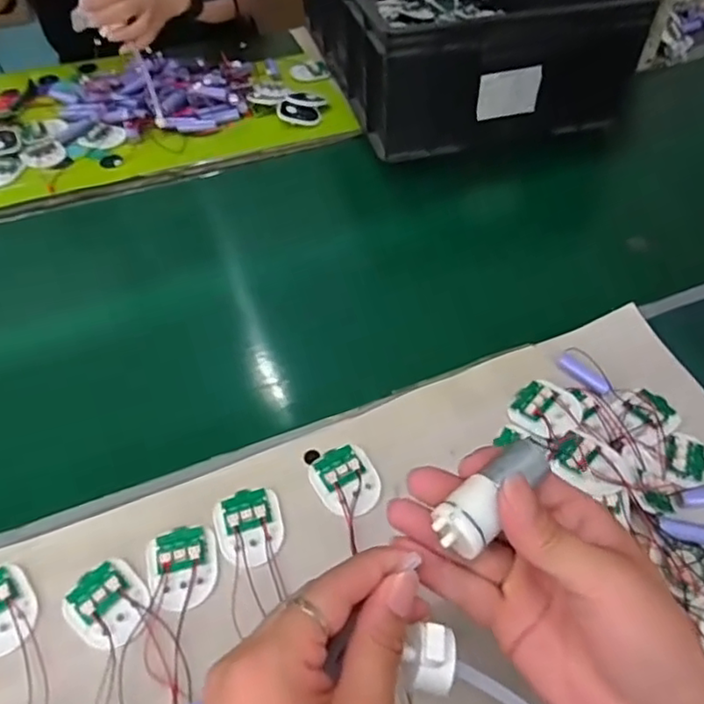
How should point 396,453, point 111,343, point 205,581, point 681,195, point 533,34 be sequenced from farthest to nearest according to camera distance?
point 681,195 > point 111,343 > point 533,34 > point 396,453 > point 205,581

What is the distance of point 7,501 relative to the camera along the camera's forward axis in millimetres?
782

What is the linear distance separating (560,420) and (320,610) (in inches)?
12.88

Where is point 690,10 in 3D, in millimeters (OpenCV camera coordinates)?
(602, -606, 1056)

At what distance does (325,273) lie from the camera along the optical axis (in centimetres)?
97.9

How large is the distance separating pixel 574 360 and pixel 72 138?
0.696 m

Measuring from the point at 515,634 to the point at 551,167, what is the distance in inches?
28.12

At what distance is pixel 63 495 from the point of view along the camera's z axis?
832 mm

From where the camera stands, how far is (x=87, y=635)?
439 mm

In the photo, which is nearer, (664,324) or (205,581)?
(205,581)

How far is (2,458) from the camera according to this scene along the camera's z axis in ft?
2.589

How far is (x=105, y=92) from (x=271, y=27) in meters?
0.541

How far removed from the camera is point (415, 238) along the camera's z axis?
3.086 ft

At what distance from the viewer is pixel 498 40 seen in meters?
0.695

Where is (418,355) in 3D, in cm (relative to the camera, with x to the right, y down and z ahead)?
(10.7, 0.5, 99.3)

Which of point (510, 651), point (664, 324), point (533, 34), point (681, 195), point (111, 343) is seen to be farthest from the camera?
point (681, 195)

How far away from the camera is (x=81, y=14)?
2.570 feet

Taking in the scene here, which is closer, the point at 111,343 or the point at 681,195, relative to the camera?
the point at 111,343

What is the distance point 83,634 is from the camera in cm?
44.0

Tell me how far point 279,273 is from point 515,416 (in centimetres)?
54.0

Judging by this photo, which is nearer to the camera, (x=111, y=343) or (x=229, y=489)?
(x=229, y=489)

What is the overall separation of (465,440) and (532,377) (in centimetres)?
9.4

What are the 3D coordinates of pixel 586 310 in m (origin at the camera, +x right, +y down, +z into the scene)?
(0.376, -0.066, 0.980)
